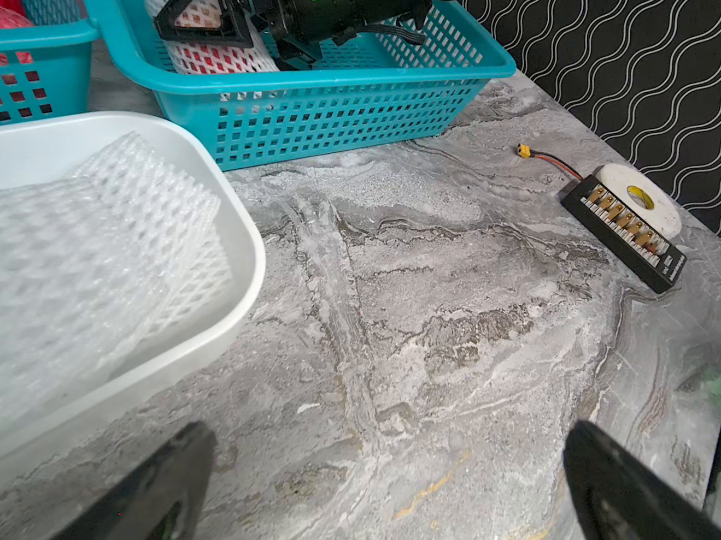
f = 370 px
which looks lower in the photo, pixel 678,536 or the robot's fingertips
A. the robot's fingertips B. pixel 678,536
B. pixel 678,536
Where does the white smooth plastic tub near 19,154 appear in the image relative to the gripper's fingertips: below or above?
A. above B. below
A. above
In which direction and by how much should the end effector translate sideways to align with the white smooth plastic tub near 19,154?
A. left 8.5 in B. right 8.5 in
A. left 8.5 in
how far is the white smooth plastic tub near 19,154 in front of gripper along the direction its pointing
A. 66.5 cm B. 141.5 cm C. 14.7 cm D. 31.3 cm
C. 14.7 cm
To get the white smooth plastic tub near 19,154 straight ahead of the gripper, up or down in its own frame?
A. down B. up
B. up
